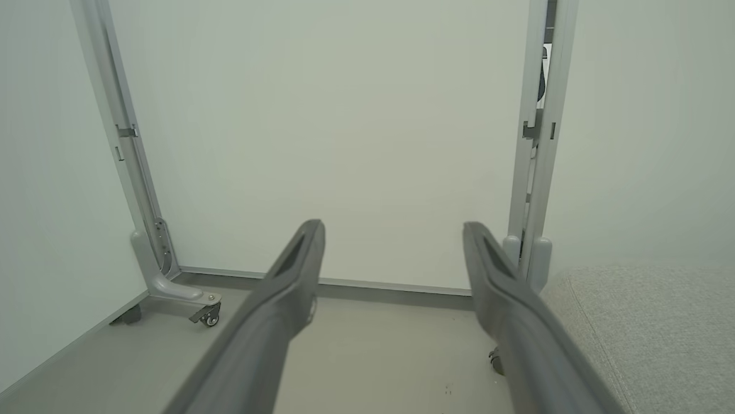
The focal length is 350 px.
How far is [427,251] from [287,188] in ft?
1.261

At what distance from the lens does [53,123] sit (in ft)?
2.285

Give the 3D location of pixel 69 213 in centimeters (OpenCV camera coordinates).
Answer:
(-63.1, 1.4, 74.5)

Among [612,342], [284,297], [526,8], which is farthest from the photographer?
[526,8]

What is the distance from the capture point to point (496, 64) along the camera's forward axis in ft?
2.244

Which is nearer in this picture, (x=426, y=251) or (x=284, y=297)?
(x=284, y=297)

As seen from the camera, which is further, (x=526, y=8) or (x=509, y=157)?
(x=509, y=157)

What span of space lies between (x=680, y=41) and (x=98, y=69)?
1.204 meters

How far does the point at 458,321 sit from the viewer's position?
0.874 m

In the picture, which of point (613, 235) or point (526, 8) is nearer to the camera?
point (526, 8)

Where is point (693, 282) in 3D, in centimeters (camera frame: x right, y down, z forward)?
(39.5, 9.2, 39.9)

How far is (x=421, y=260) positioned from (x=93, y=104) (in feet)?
2.710

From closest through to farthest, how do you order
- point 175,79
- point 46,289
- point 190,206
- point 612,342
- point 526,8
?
point 612,342 < point 526,8 < point 46,289 < point 175,79 < point 190,206

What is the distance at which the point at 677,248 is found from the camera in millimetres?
715

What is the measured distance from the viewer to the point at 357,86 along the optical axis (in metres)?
0.760

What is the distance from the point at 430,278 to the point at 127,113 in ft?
2.899

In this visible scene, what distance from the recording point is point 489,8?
653 mm

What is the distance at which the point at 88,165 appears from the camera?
0.771 meters

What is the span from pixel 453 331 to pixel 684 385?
23.01 inches

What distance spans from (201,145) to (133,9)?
0.338 meters

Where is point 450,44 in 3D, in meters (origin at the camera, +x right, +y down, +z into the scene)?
(0.168, -0.327, 0.690)

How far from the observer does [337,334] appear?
868 mm

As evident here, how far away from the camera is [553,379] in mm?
63
